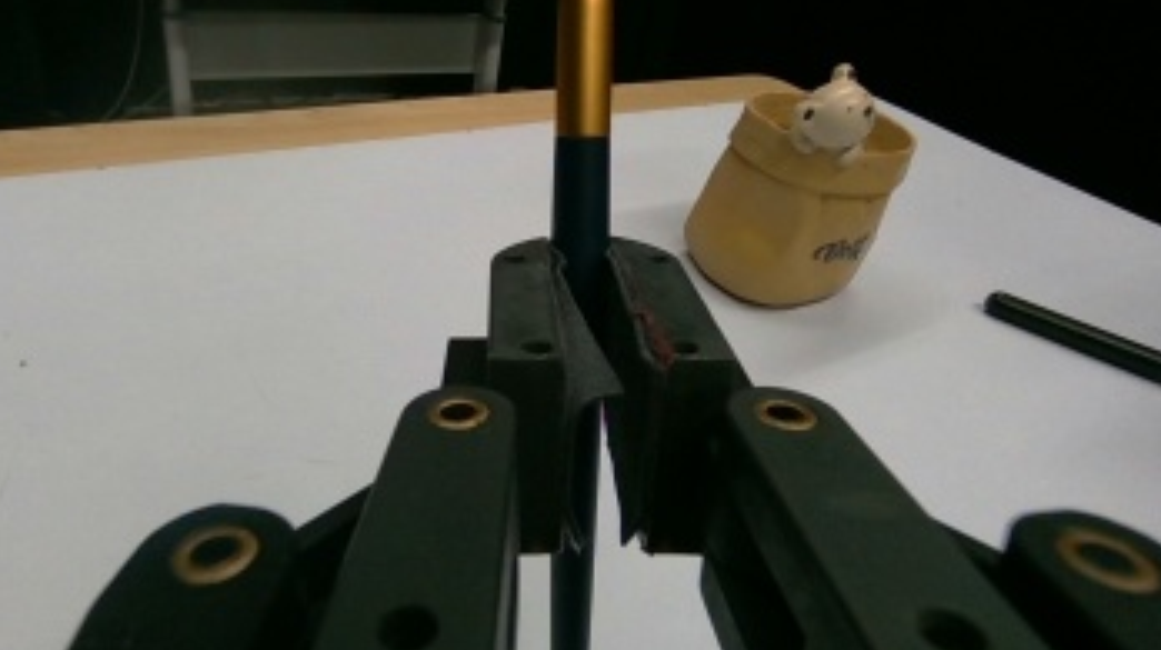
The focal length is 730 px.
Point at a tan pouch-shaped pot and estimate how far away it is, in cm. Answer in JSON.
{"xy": [799, 208], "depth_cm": 29.8}
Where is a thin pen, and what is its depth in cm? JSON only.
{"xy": [585, 1], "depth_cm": 8.2}
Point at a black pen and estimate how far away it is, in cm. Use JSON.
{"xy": [1095, 338], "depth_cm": 32.5}
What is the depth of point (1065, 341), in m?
0.330
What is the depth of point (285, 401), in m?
0.238
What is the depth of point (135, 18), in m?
1.483
